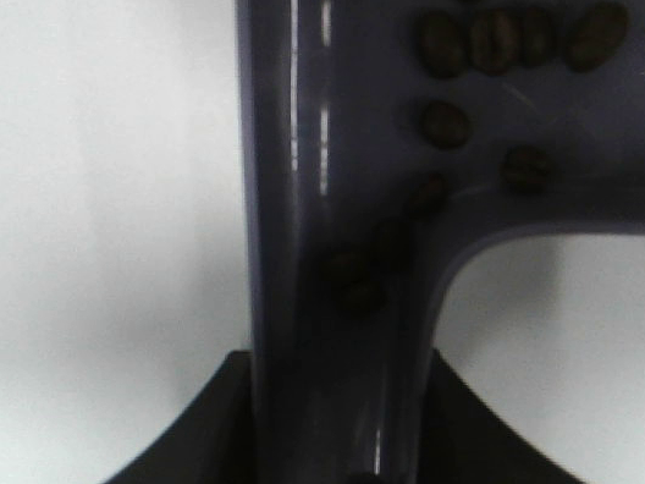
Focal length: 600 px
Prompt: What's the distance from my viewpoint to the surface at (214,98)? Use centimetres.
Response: The depth is 11 centimetres.

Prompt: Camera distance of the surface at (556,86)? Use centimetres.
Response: Close to 10 centimetres.

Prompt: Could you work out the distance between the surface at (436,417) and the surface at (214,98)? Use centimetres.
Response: I get 7 centimetres.

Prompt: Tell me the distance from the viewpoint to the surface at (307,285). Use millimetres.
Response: Roughly 114 millimetres.

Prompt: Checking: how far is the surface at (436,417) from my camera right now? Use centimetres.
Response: That's 9 centimetres.

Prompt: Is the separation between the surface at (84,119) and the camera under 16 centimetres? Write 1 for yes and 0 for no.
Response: 1

